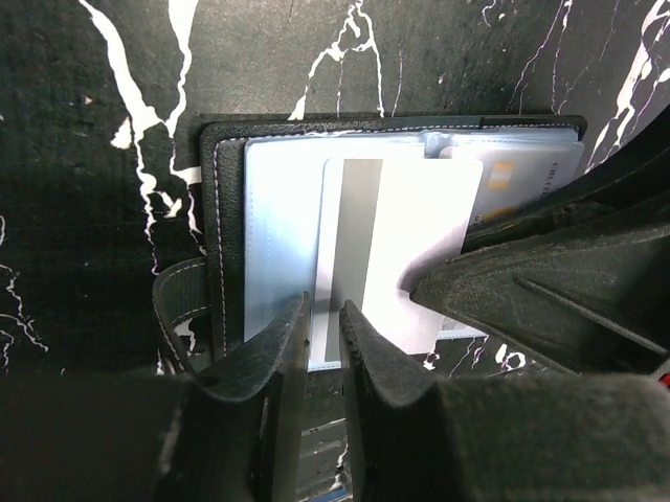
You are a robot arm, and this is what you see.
Operator: Measure how far the pale VIP card is from the gripper's fingertips. No need to be exact.
Robot: 4 cm
Operator: Measure how far the card holder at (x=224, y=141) is from the gripper's fingertips. No need to be exact.
Robot: 7 cm
